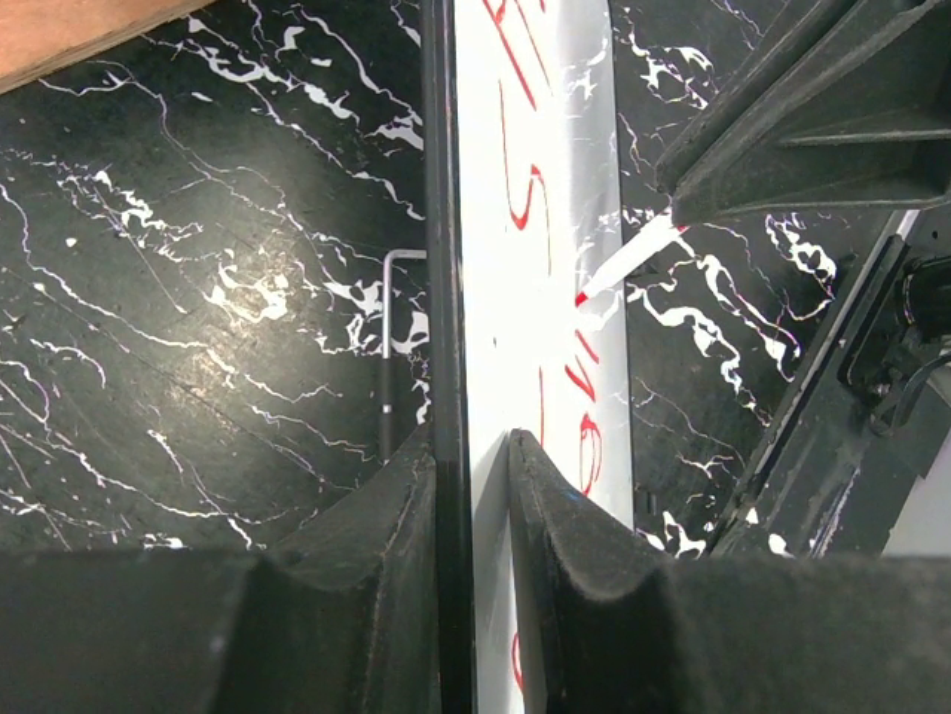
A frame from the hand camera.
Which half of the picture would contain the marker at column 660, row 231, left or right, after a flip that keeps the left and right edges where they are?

right

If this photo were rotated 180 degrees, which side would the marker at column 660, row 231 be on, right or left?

left

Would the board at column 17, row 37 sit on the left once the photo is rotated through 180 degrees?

no

